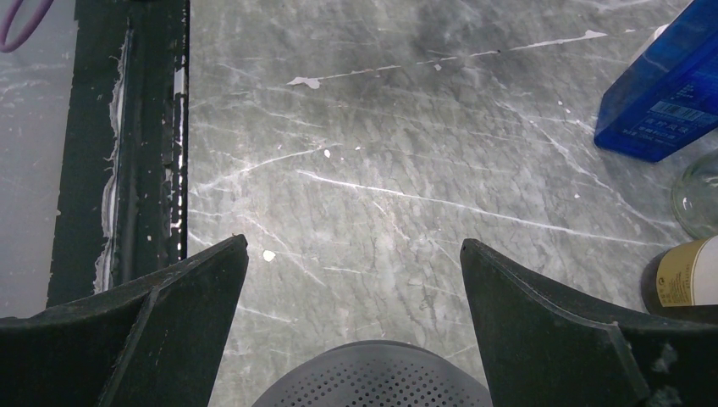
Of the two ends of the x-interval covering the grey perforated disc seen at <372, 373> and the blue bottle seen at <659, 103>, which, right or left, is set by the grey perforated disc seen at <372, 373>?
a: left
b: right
a: left

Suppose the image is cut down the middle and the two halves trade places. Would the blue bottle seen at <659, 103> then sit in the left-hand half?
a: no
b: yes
b: yes

